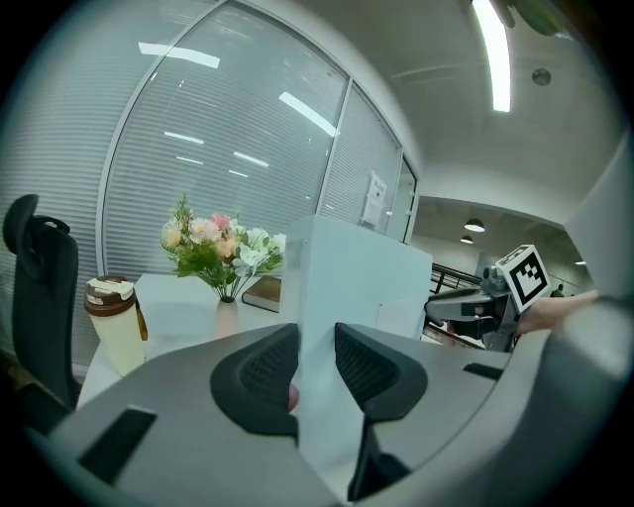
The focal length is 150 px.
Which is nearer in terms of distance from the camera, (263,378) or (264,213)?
(263,378)

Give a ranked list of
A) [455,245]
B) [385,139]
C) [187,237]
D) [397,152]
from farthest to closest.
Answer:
1. [455,245]
2. [397,152]
3. [385,139]
4. [187,237]

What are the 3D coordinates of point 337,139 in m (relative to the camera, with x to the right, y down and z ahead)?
(0.152, -0.797, 0.927)

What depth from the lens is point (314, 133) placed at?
0.814 m

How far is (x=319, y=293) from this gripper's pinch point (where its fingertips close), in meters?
0.021

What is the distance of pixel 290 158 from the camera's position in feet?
2.539

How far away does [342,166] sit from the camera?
1031 millimetres

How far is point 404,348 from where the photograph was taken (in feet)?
0.218

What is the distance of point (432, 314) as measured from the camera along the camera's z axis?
183 mm

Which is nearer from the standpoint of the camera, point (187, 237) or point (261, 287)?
point (187, 237)

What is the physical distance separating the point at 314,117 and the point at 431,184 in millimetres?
2541

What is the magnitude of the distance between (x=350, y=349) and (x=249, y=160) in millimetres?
828

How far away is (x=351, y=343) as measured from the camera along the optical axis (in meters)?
0.091

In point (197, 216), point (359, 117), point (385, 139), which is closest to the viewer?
point (197, 216)

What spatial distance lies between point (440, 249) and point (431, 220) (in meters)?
1.050

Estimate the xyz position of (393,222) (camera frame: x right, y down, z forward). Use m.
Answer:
(1.062, -0.384, 1.906)

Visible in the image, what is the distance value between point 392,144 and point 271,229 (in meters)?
1.750

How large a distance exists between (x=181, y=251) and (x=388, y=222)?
77.67 inches

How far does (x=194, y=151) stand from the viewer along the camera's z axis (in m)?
0.472

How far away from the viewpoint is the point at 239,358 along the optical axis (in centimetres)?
5.9

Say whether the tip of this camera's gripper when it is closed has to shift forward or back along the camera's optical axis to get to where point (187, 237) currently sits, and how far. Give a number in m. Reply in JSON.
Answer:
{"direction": "forward", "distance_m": 0.078}

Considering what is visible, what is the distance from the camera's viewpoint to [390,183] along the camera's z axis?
1.578 m

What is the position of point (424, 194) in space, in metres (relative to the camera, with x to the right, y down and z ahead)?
(1.958, -1.009, 2.284)

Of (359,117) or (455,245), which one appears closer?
(359,117)

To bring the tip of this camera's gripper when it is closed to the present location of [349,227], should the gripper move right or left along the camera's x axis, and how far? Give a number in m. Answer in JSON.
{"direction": "right", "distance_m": 0.020}

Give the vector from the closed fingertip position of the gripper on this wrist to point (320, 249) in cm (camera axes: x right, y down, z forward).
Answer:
(-0.5, -5.4, 0.4)

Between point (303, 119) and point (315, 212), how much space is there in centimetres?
59.9
